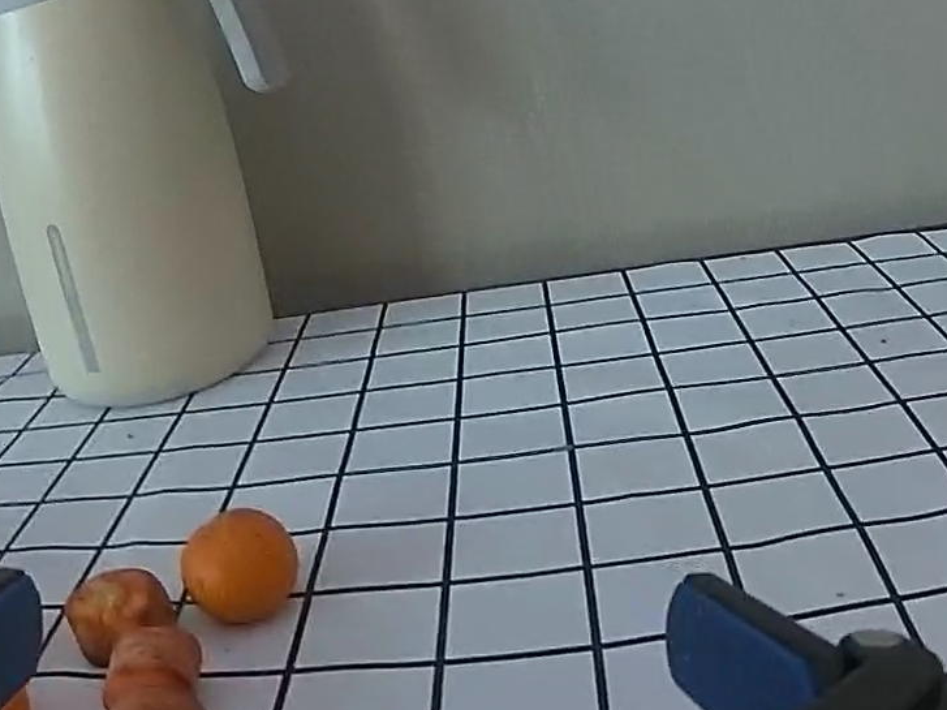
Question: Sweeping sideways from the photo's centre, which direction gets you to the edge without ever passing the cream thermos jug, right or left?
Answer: right

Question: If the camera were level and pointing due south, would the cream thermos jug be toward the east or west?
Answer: east

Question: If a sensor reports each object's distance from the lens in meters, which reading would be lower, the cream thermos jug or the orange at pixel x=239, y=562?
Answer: the orange

